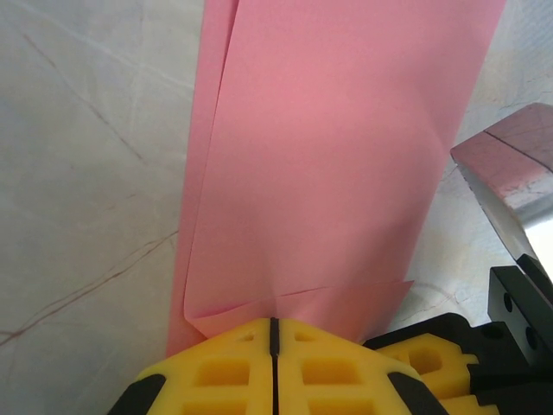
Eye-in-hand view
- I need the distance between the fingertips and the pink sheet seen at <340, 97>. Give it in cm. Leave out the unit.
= 6.5
